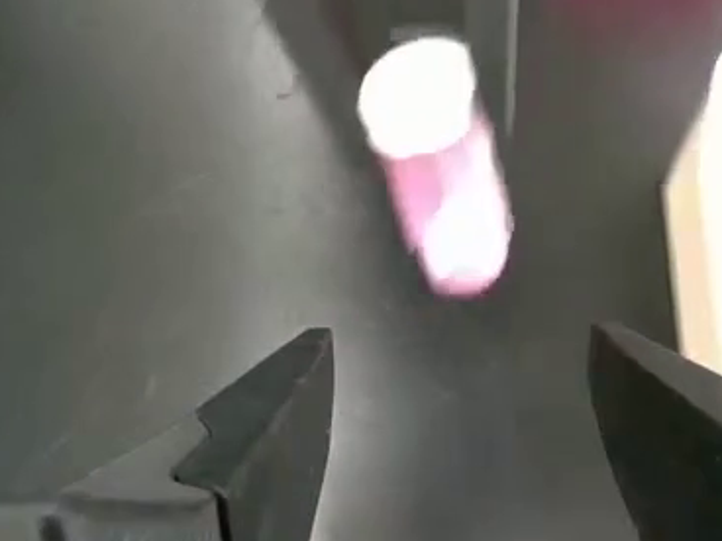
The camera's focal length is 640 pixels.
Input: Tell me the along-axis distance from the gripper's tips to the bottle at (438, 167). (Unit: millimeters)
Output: around 26 mm
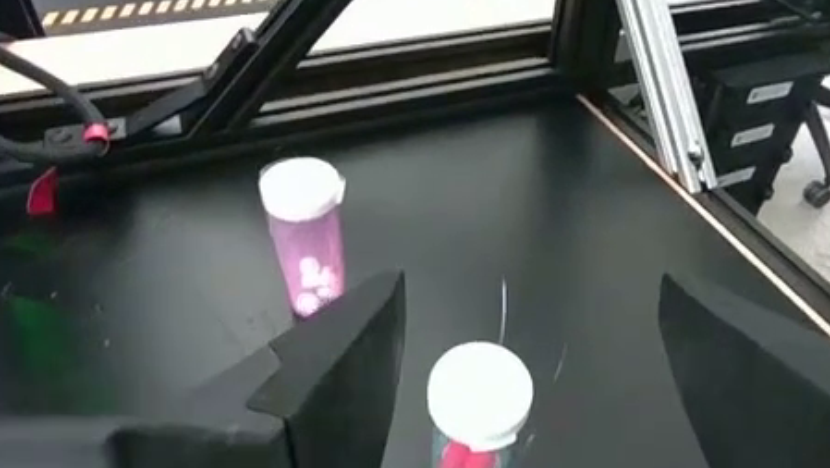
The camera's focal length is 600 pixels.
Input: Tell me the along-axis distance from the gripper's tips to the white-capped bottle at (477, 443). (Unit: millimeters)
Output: around 16 mm
